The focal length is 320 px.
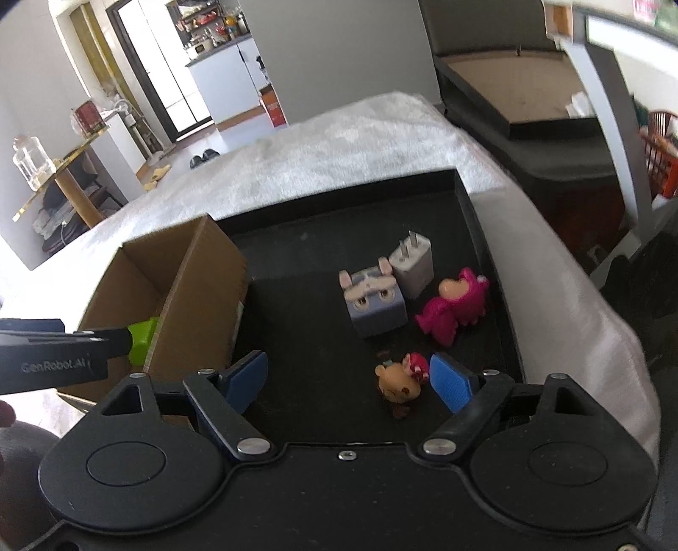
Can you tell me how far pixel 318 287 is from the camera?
306mm

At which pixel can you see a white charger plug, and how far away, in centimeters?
[411,265], 23.9 centimeters

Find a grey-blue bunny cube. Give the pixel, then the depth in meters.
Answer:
[375,303], 0.235 meters

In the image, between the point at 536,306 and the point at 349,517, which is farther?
the point at 536,306

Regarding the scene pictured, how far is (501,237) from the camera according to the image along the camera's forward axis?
27.9 cm

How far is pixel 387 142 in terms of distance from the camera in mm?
470

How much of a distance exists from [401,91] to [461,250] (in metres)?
1.460

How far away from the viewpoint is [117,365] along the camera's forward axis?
269 millimetres

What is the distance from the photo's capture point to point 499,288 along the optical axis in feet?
0.712

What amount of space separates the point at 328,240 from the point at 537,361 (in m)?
0.240

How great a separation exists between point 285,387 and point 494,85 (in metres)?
0.641

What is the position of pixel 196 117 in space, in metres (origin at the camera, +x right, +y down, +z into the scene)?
(-1.544, -1.650, 2.666)

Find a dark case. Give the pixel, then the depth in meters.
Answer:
(530, 98), 0.461 meters

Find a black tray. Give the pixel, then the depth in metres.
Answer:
(452, 229), 0.307 metres

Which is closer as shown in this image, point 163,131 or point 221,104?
point 221,104

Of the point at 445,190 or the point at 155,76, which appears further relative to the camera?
the point at 155,76

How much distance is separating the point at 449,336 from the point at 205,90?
2810 mm

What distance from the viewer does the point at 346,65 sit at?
1273 millimetres

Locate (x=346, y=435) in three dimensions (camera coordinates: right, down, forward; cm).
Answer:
(-0.1, 11.3, 21.0)

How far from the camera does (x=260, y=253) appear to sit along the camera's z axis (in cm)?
36.4

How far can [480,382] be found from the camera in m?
0.090
